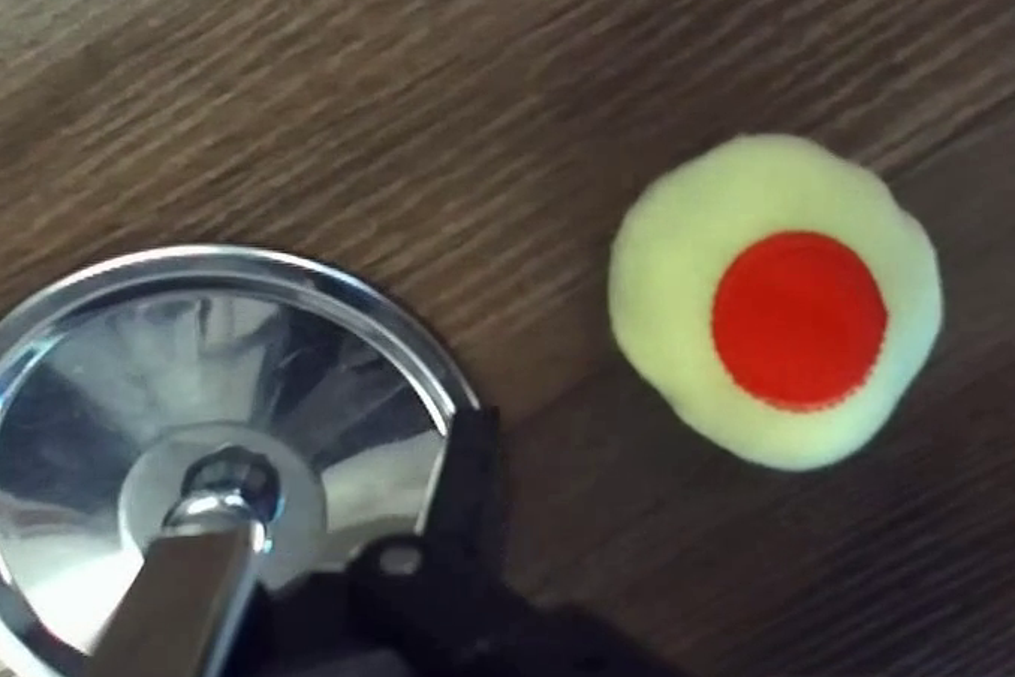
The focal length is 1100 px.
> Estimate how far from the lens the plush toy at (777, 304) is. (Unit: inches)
7.1
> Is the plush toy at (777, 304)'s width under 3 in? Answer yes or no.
Yes
